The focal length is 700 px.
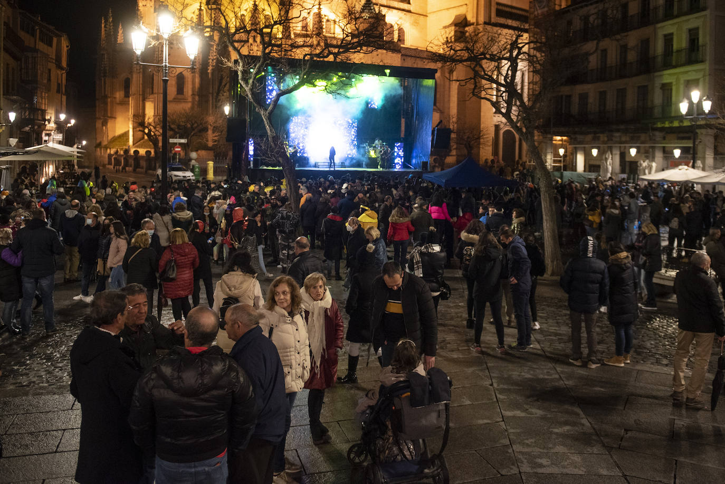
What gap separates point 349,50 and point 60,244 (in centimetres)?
1304

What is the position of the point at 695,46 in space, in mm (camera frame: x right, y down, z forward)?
(17637, -10350, 36906)

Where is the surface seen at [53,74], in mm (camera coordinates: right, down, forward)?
(-26849, -14582, 60500)

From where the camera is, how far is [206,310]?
3.50 metres

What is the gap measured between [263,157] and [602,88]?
23.7 meters

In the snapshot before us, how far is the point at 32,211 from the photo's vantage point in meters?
8.91

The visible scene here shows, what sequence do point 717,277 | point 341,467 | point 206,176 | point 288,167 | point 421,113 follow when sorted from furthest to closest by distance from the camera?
point 206,176 → point 421,113 → point 288,167 → point 717,277 → point 341,467

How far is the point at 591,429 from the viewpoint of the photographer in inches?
231

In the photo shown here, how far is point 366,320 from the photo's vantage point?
22.0 feet

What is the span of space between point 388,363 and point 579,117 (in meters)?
41.8

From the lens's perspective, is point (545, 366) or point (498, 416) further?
point (545, 366)

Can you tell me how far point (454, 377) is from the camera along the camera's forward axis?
722cm

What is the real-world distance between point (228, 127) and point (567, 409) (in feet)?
87.9

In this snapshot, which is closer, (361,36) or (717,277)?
(717,277)

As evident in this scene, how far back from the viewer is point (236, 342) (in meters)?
3.83

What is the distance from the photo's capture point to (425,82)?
3944 centimetres

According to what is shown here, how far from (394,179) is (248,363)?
28.9 metres

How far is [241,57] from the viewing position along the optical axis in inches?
720

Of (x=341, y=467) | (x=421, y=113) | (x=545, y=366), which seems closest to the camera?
(x=341, y=467)

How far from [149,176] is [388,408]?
52.9 metres

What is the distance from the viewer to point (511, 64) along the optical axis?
13602mm

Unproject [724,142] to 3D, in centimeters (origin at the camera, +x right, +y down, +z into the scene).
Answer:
(1786, -492, 3438)
